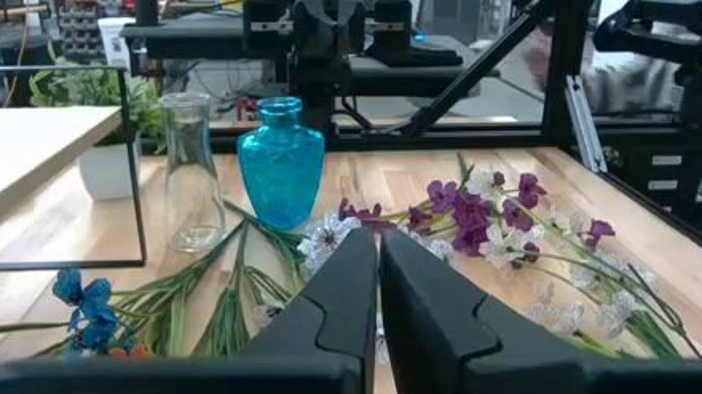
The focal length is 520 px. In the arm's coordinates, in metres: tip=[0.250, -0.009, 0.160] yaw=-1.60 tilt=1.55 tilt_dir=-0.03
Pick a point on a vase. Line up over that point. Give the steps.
Vase: pixel (283, 147)
Where the gripper would land: below the image
Offset right in the image ≈ -0.058 m
Offset up in the image ≈ 0.376 m
Image right, in the arm's axes = (cos(yaw), sin(yaw)) = (cos(-1.60), sin(-1.60)) = (-0.029, -1.000)
Image up, in the arm's axes = (-sin(yaw), cos(yaw)) = (1.000, -0.029)
Move = offset right × image right + offset up × image up = -0.058 × (-0.029, -1.000) + 0.376 × (1.000, -0.029) = (0.378, 0.047) m
Target = tip + move = (0.250, -0.009) + (0.378, 0.047) = (0.628, 0.038) m
Length of the move = √(0.378² + 0.047²) = 0.381 m
Lined up to begin with (within 0.02 m)? 0.381 ≥ 0.02, so no
